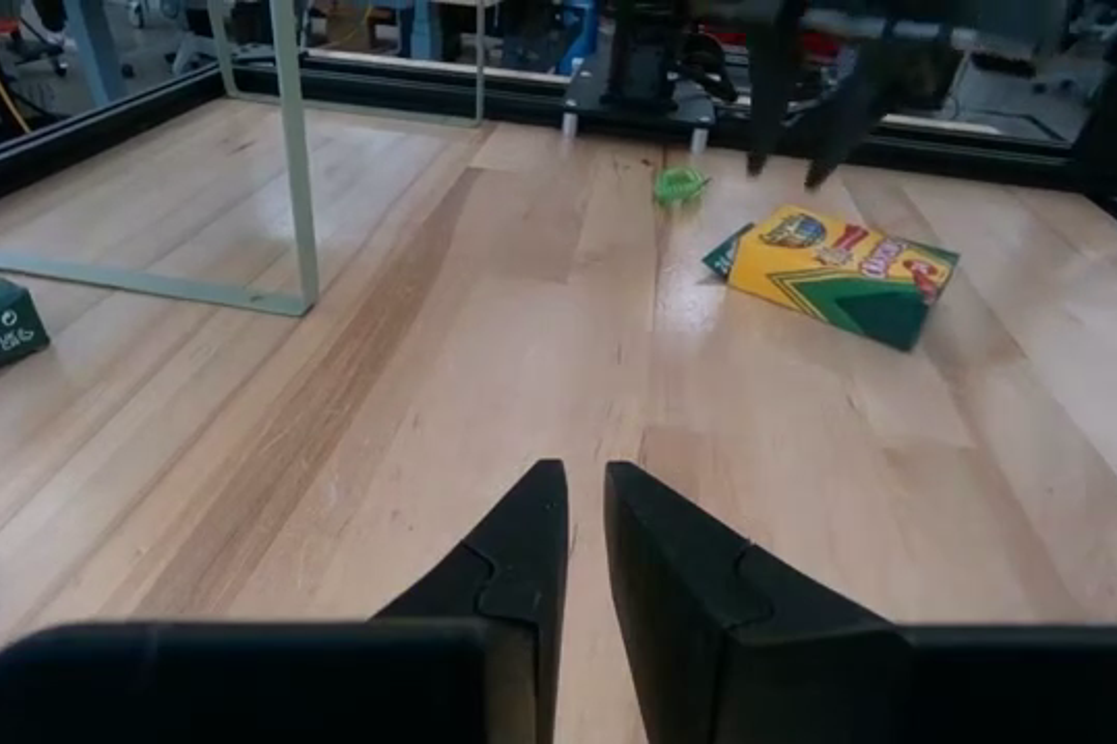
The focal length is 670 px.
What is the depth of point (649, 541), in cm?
7.8
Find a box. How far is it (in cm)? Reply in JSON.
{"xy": [861, 278], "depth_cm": 32.2}
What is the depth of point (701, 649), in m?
0.06
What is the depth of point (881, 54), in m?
0.31
